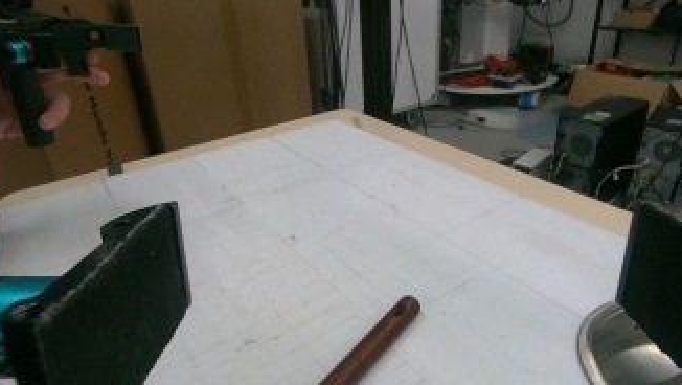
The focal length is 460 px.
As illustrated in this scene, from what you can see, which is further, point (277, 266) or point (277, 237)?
point (277, 237)

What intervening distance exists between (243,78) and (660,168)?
67.03 inches

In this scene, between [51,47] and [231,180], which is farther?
[231,180]

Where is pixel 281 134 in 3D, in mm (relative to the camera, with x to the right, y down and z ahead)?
(-97, -94, 751)

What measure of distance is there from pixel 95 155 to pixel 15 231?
120.0 cm

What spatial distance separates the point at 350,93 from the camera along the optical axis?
2196mm

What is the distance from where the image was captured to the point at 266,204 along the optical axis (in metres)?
0.539

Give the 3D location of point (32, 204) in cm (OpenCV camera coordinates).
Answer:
(-39.1, 1.5, 58.4)

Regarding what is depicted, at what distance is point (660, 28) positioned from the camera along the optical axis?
2.773 metres

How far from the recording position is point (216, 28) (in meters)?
1.908

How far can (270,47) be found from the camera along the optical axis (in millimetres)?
2093

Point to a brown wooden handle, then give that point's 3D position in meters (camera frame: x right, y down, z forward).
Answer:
(358,358), at (0.012, 0.109, 0.295)

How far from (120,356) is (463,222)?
43.1 cm

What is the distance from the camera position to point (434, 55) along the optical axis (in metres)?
2.715

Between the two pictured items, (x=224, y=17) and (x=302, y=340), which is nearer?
(x=302, y=340)

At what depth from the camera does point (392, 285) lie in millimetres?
387

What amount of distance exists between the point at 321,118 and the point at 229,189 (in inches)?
12.59

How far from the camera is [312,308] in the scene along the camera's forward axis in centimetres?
36.7
